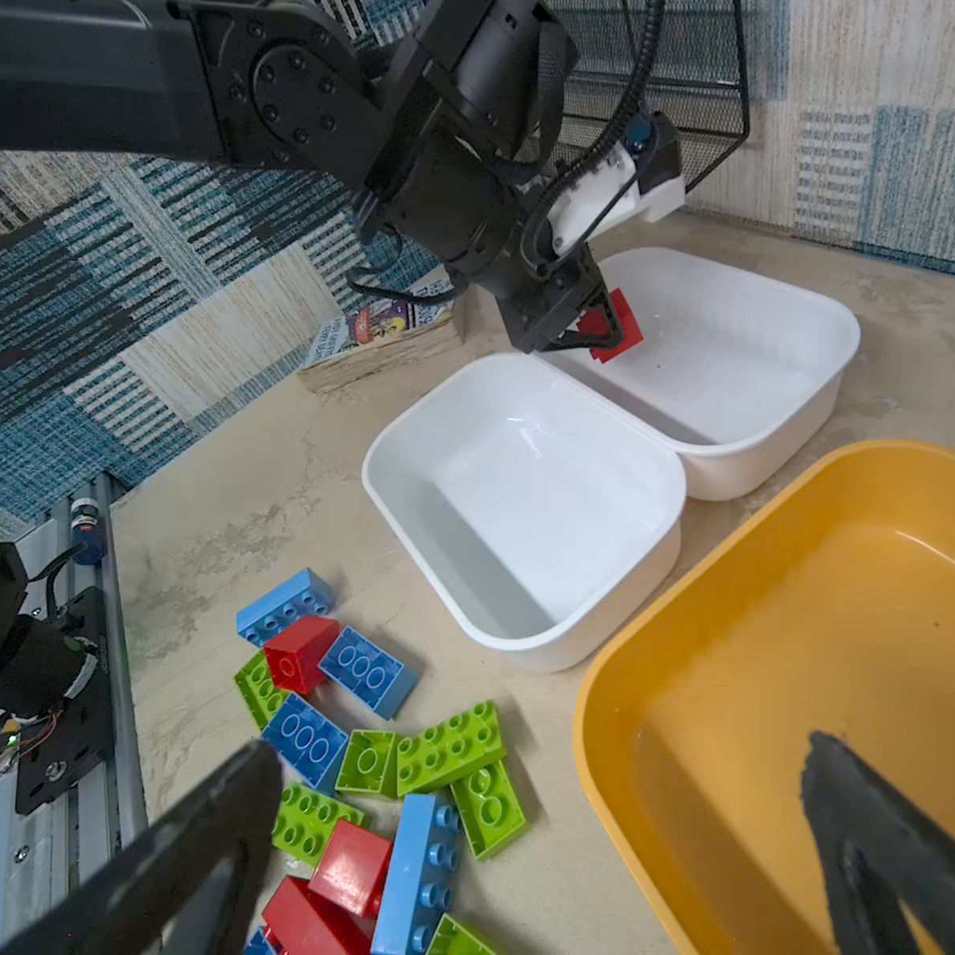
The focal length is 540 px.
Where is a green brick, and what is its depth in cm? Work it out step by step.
Pixel: (452, 747)
Opposite edges: (397, 774), (499, 727)
Apparent span = √((499 − 397)² + (774 − 727)²) = 112 px
Actual span ≈ 6.4 cm
Depth = focal length × actual span / apparent span = 540 × 6.4 / 112 = 30.9 cm
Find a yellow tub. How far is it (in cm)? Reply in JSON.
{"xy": [919, 611], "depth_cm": 29.2}
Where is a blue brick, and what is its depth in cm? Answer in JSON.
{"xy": [362, 668], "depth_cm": 37.1}
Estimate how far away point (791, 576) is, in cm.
32.1
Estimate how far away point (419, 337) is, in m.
0.600
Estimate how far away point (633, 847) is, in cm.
21.9
